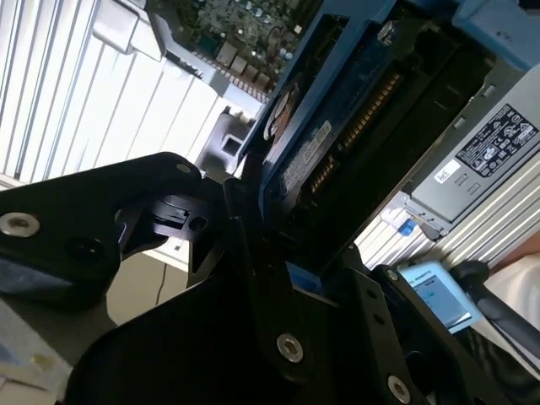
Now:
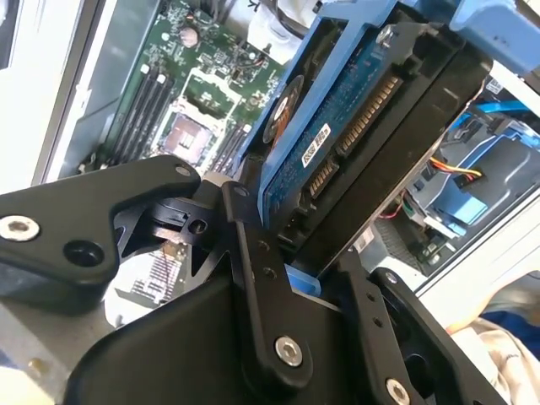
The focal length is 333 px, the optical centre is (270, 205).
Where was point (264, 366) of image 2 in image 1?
on the gripper
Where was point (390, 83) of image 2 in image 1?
moved
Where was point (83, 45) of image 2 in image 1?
out of view
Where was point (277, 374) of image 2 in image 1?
on the gripper
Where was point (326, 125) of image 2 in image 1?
moved
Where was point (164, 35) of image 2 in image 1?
out of view
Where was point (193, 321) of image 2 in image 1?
on the gripper
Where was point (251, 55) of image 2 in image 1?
out of view
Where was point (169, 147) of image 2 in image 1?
out of view
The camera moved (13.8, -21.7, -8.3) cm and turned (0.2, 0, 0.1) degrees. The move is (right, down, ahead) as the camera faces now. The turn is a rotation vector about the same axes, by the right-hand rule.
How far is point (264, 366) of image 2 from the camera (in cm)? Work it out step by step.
Match in image 1: it moves with the camera, so can't triangulate
Depth ≈ 5.9 cm
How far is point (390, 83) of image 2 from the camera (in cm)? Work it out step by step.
Match in image 1: it moved, so can't triangulate
Depth ≈ 8.5 cm
